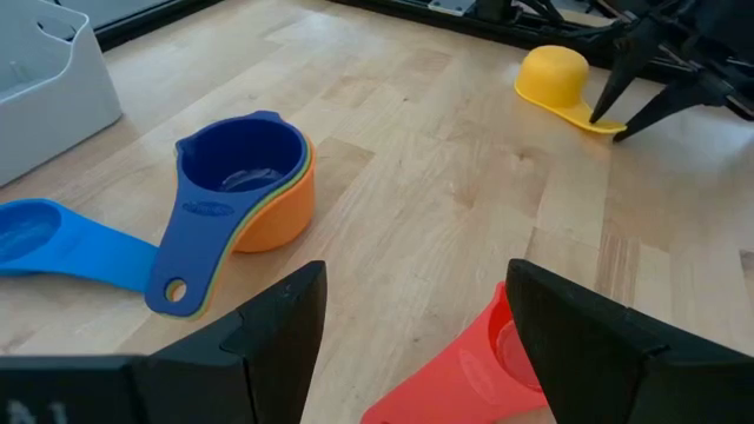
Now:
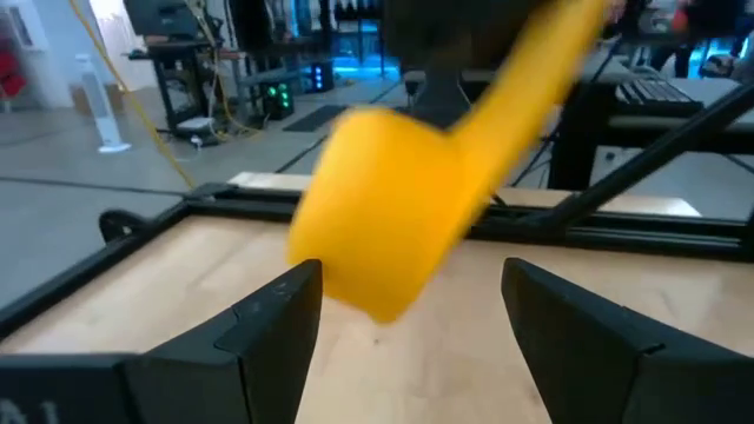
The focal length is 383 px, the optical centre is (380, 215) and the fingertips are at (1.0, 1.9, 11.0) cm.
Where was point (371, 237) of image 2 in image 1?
out of view
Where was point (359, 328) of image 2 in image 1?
[393, 86]
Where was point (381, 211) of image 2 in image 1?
out of view
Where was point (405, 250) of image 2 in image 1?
out of view
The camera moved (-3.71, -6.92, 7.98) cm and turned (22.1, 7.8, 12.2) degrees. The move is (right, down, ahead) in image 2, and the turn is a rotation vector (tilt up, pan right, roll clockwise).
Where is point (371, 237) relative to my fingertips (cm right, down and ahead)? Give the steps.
Match in image 1: out of view, so can't triangulate
Estimated depth ≈ 11.7 cm
Right of the camera = (x - centre x) × depth / focal length = (371 - 380) × 11.7 / 383 = -0.3 cm
Down from the camera = (y - centre y) × depth / focal length = (237 - 215) × 11.7 / 383 = 0.7 cm
Offset = (right, down, depth) - fingertips = (-0.3, 0.7, 11.7) - (1.0, 1.9, 11.0) = (-1.3, -1.2, 0.7) cm
Would closing now pinch that exact spot? maybe
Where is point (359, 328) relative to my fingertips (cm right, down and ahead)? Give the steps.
Match in image 1: (393, 86)
Lens distortion: small
With the camera's turn undone = (393, 86) rotated by (-22.1, -7.8, -12.2) degrees = (330, 243)
Disparity in y = 243 - 328 = -85 px
Pixels from centre = 243 - 215 = 28 px
Depth = (focal length × move down - pixels from centre × move ahead) / disparity = (383 × (-6.92) - 28 × 7.98) / (-85) = (-2650.36 - 223.44) / (-85) = -2873.8 / (-85) = 33.8 cm
Right of the camera = (x - centre x) × depth / focal length = (359 - 380) × 33.8 / 383 = -1.9 cm
Down from the camera = (y - centre y) × depth / focal length = (328 - 215) × 33.8 / 383 = 10.0 cm
Offset = (right, down, depth) - fingertips = (-1.9, 10.0, 33.8) - (1.0, 1.9, 11.0) = (-2.9, 8.1, 22.8) cm
Would closing now pinch that exact spot? no
